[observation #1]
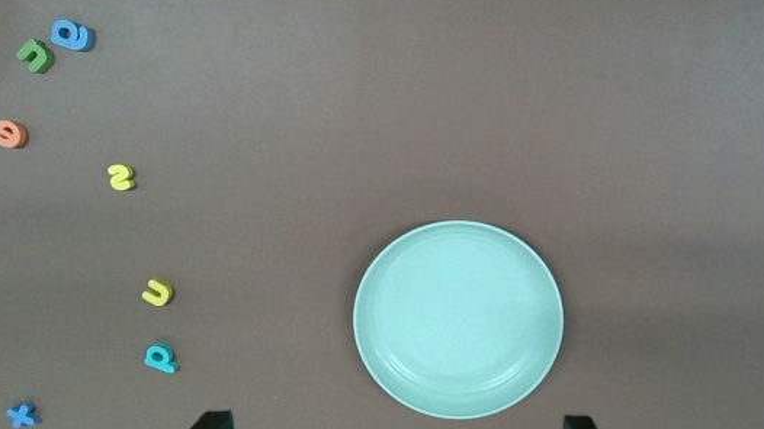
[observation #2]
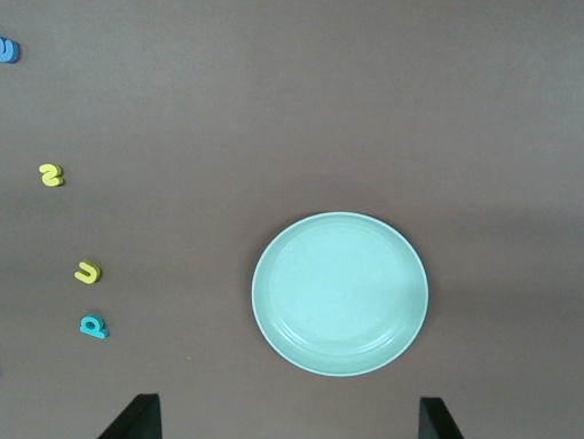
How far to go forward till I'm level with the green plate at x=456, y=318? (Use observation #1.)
38.0 centimetres
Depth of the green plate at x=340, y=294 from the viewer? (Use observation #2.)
51.7 centimetres
